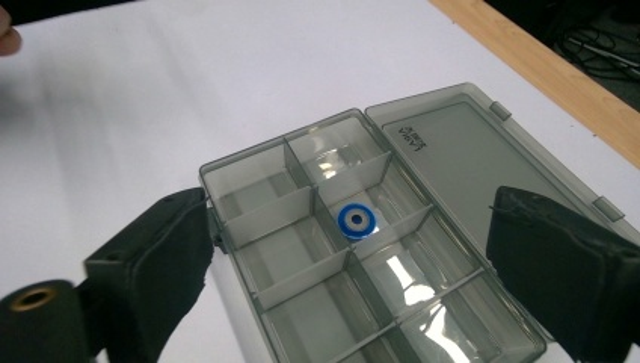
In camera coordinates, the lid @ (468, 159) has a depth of 281mm.
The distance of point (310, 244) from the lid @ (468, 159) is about 155mm.
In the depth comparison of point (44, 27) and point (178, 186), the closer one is point (178, 186).
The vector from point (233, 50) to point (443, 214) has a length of 278mm.
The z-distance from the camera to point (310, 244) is 241mm.
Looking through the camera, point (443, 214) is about 214mm away.
